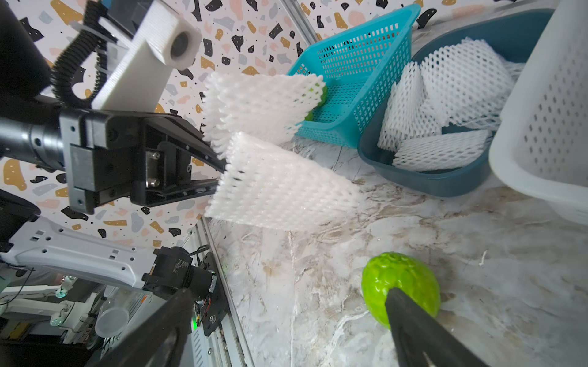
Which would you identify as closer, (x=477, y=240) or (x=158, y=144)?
(x=158, y=144)

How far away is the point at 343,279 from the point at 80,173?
12.07 inches

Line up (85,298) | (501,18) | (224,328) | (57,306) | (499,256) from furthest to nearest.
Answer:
(85,298) → (57,306) → (224,328) → (501,18) → (499,256)

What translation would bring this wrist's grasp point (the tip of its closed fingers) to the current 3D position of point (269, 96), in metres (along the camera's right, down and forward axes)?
(-0.016, -0.110, 0.057)

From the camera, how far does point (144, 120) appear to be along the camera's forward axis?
5.81 inches

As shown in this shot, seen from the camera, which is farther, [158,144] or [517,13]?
[517,13]

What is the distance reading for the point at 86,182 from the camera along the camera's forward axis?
13.3cm

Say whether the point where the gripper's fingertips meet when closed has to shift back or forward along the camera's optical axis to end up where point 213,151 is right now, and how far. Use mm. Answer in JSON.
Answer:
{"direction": "forward", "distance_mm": 70}

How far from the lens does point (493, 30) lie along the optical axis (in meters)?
0.28

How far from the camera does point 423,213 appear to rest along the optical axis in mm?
276

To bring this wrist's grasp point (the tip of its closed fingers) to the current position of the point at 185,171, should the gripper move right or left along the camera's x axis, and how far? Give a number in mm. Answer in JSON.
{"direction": "left", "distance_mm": 89}

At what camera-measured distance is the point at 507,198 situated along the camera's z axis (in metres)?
0.23

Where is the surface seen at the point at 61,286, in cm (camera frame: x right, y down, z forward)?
(-108.9, 46.6, 98.1)

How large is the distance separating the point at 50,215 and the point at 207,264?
46.0 cm

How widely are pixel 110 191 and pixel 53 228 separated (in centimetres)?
34.6

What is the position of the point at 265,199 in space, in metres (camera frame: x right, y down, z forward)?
(-0.018, 0.012, 0.148)

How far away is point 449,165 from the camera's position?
0.25m

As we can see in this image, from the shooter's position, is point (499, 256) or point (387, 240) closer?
point (499, 256)

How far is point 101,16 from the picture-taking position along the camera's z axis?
0.453 feet

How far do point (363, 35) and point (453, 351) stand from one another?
54.1cm

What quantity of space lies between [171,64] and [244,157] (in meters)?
0.09

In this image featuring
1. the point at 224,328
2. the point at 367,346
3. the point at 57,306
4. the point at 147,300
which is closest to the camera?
the point at 367,346

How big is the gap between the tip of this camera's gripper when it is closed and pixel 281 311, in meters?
0.29

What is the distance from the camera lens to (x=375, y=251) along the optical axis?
293 mm

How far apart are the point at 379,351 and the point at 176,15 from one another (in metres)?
0.35

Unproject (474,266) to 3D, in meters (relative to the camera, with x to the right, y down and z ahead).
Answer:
(0.196, 0.084, 0.218)

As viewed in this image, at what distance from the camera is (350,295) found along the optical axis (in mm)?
284
